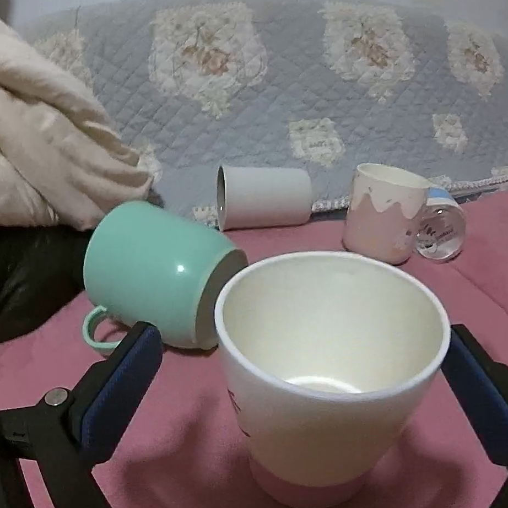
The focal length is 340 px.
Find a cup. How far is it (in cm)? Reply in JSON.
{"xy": [251, 197], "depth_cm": 37.6}
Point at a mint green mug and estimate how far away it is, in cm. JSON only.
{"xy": [156, 267], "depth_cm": 18.6}
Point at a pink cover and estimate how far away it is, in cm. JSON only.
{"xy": [178, 481], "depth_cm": 12.7}
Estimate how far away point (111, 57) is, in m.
0.419
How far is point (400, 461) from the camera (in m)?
0.151
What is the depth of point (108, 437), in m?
0.064
